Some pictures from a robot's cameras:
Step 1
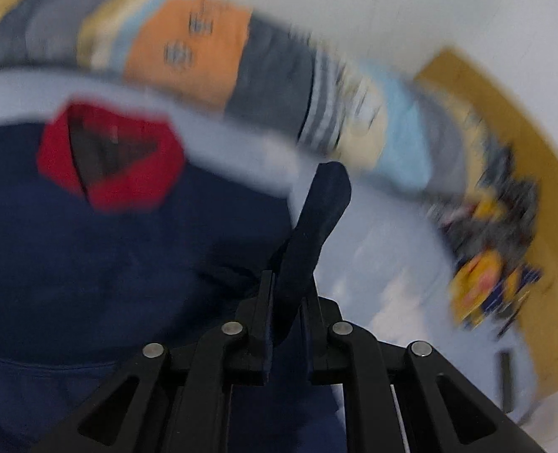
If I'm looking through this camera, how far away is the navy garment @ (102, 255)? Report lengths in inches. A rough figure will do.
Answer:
7
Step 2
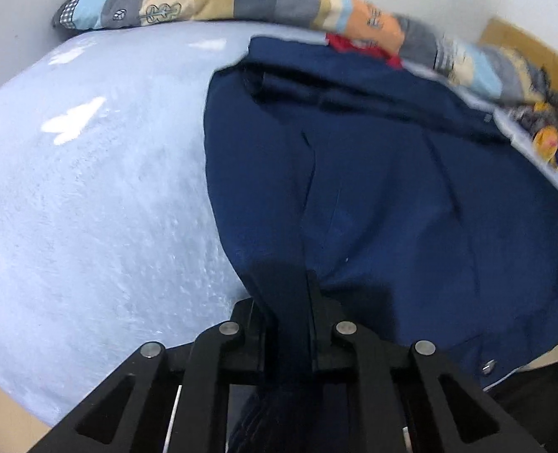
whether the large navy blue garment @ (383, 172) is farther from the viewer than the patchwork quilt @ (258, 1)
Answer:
no
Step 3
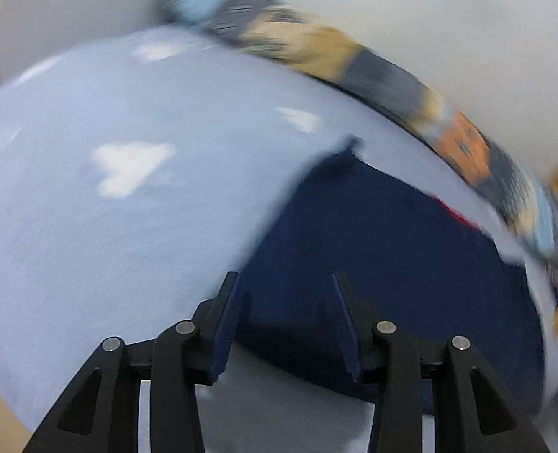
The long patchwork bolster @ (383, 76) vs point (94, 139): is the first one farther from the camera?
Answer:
yes
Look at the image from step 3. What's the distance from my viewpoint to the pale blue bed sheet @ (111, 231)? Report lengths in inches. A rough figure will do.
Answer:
8
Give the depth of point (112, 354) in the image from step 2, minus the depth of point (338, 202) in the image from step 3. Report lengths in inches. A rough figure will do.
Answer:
-7
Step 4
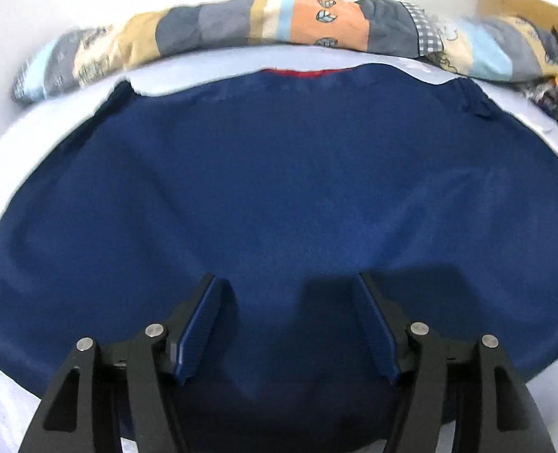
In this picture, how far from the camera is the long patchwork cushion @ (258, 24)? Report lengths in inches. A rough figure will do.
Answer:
16
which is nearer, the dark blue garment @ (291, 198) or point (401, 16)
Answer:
dark blue garment @ (291, 198)
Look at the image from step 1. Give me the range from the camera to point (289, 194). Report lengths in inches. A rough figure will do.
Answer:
14
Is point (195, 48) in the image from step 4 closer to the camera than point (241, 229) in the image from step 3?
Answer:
no
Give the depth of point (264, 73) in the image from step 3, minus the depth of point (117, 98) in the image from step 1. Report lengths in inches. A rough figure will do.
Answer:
8
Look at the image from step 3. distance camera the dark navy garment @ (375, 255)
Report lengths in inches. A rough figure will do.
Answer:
10
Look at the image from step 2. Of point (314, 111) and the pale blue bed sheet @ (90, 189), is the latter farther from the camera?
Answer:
no
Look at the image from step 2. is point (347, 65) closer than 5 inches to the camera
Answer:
no
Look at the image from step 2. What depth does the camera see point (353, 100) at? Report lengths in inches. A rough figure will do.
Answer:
10
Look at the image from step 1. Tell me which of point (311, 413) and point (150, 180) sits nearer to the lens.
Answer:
point (311, 413)
